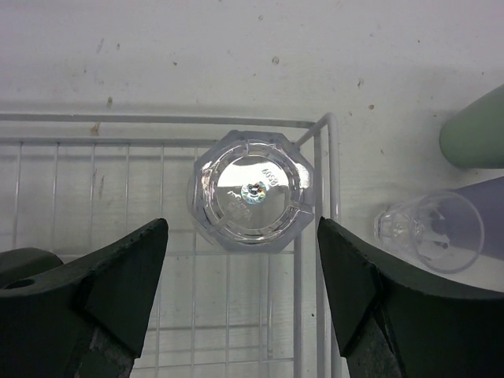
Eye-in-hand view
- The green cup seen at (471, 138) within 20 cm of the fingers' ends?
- no
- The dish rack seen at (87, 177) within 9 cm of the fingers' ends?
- no
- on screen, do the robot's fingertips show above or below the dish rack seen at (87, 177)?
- below
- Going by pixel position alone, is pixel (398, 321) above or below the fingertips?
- below
